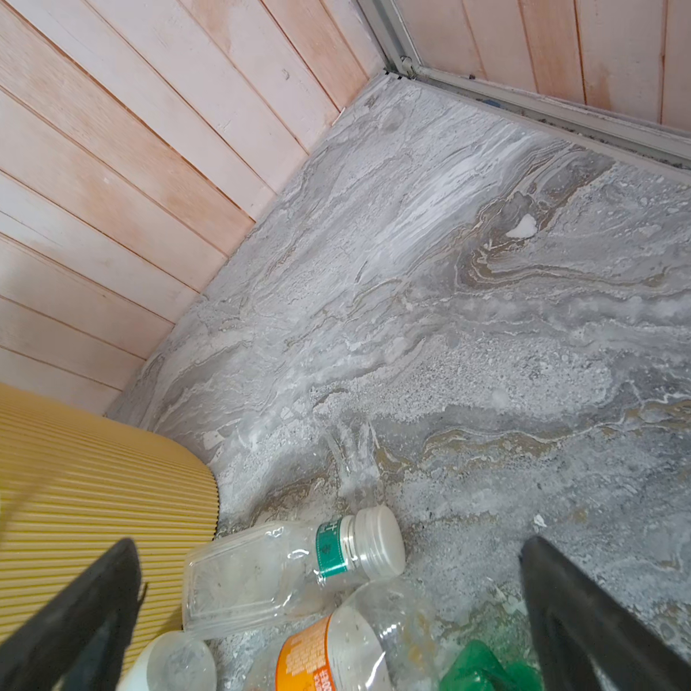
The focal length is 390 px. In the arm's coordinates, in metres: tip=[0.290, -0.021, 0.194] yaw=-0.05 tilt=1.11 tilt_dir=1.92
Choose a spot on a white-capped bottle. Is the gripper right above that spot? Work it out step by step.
White-capped bottle: at (265, 577)
Going straight down, the gripper lands at: (530, 568)
Gap right in the image: about -0.156 m
Gap up in the image: about -0.007 m
Image right, in the arm's axes = (cos(yaw), sin(yaw)) = (cos(-0.05), sin(-0.05)) = (0.999, -0.050)
Image up, in the arm's axes = (-sin(yaw), cos(yaw)) = (0.050, 0.999)
Move = gap right * image right + gap up * image up = -0.156 * (0.999, -0.050) + (-0.007) * (0.050, 0.999) = (-0.156, 0.001) m
Target = tip + move = (0.290, -0.021) + (-0.156, 0.001) = (0.134, -0.020) m
Length of the move = sqrt((-0.156)^2 + 0.001^2) = 0.156 m
Lined up (within 0.02 m)? 0.156 >= 0.02, so no
